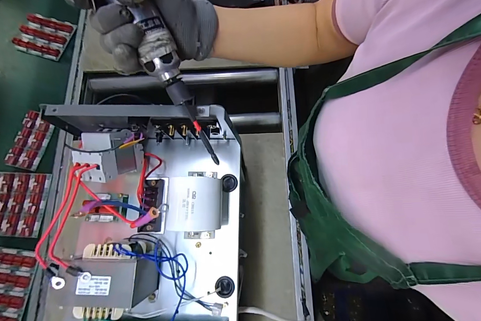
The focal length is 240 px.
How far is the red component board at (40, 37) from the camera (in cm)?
78.6
